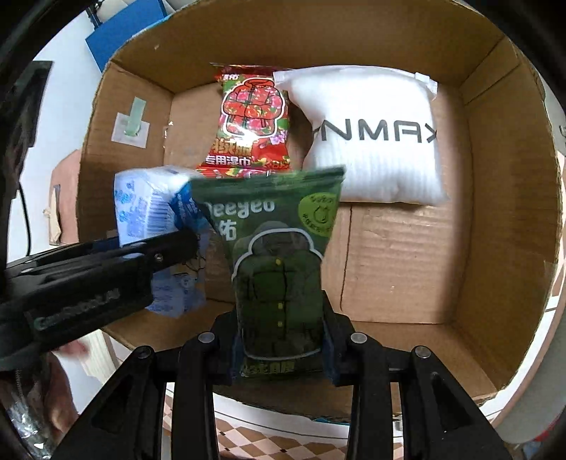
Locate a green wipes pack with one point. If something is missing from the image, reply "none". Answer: (279, 255)
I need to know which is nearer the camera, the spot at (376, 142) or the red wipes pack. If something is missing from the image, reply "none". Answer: The spot at (376, 142).
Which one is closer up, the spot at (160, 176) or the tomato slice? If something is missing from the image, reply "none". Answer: none
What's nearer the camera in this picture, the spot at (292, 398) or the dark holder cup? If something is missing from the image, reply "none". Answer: none
